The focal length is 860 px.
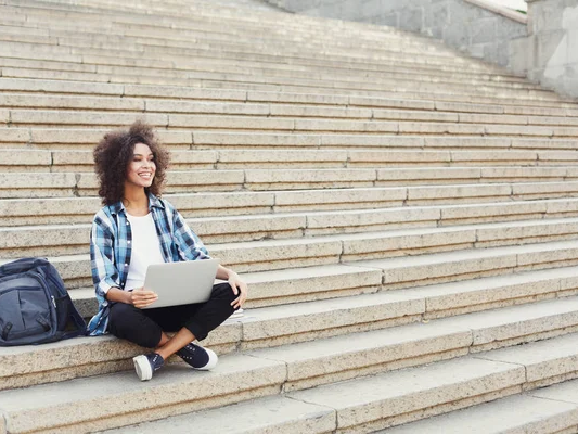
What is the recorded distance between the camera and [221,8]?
12.3m

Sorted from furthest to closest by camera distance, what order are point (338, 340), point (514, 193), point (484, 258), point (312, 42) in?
point (312, 42)
point (514, 193)
point (484, 258)
point (338, 340)

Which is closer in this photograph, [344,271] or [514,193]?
[344,271]

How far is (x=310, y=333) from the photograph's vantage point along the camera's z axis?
16.6ft

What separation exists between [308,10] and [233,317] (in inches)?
552

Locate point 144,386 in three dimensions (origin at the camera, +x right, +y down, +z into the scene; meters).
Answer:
(-0.68, 0.80, 4.05)

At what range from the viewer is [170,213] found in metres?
4.66

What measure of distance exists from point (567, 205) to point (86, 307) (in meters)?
5.04

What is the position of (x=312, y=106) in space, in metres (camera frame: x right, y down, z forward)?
(0.23, -1.04, 8.14)

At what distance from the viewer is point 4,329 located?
4037 mm

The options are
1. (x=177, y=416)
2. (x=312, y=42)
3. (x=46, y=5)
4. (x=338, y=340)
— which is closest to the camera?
(x=177, y=416)

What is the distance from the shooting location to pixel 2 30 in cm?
829

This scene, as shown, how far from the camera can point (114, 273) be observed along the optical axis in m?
4.32

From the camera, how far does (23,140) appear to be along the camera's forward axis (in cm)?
609

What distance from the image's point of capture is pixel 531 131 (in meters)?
9.42

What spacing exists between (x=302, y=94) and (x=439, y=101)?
1976 mm

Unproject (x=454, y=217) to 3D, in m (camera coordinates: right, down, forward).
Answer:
(1.38, 0.00, 7.16)

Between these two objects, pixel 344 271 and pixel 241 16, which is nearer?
pixel 344 271

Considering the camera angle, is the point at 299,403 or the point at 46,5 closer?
the point at 299,403

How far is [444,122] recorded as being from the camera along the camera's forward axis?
29.9 feet

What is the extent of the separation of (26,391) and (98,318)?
0.51 meters

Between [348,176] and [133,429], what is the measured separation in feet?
12.2

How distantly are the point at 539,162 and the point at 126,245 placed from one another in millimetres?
5663
